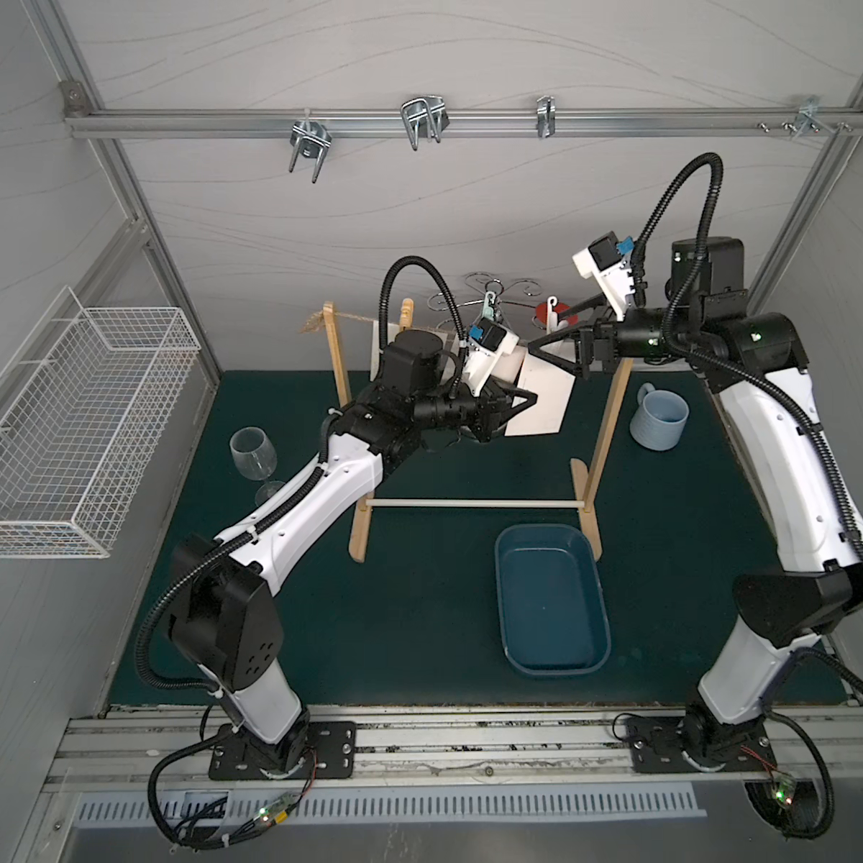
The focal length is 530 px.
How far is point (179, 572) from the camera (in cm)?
45.6
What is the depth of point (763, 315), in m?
0.51
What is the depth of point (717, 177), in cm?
48.1
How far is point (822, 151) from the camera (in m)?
0.89
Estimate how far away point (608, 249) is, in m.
0.57
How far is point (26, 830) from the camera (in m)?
0.69
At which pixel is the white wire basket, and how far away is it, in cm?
(64, 462), 69.0 cm
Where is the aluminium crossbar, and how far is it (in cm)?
(813, 119), 78.3 cm
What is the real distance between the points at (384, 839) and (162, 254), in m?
1.02
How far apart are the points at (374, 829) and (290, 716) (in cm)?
21.6
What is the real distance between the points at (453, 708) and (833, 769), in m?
0.54
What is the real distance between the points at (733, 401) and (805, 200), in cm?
67.8
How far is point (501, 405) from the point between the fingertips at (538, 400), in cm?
9.8
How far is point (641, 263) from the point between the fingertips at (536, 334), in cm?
14.9
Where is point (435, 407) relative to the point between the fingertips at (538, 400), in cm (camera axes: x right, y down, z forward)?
-14.0, 1.2, -7.4
